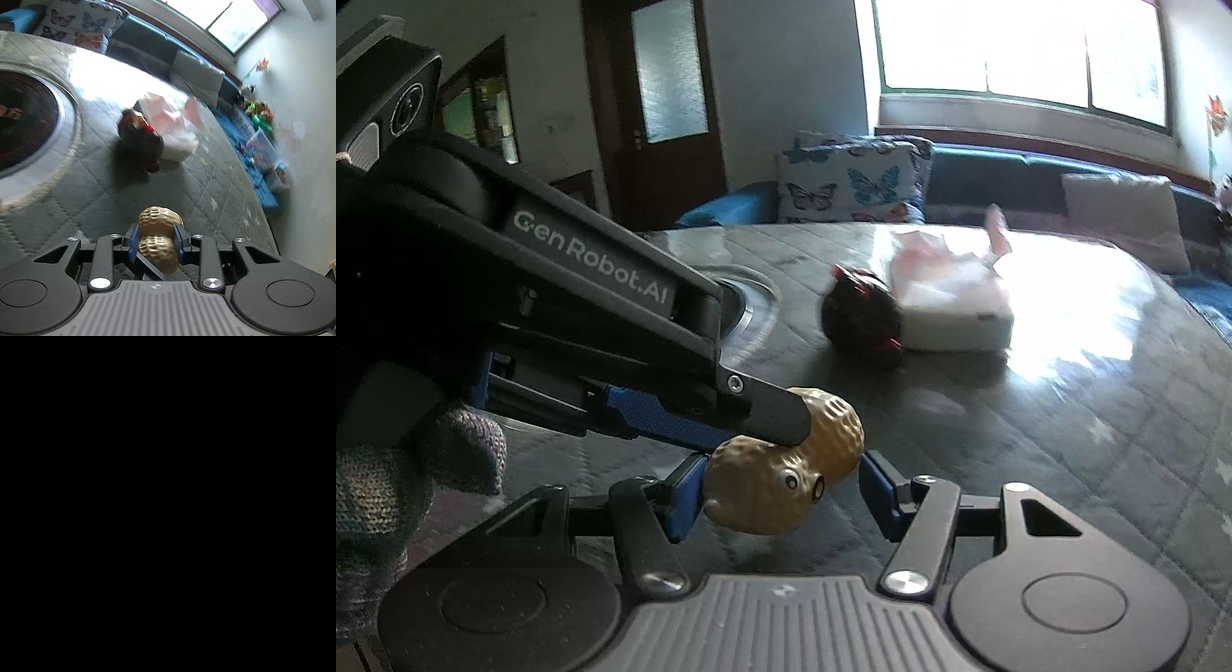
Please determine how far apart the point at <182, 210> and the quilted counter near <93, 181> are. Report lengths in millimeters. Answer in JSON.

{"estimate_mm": 135}

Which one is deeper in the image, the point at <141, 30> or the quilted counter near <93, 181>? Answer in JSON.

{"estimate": "point at <141, 30>"}

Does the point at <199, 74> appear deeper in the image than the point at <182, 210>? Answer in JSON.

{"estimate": true}

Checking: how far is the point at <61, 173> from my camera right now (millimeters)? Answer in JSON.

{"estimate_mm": 194}

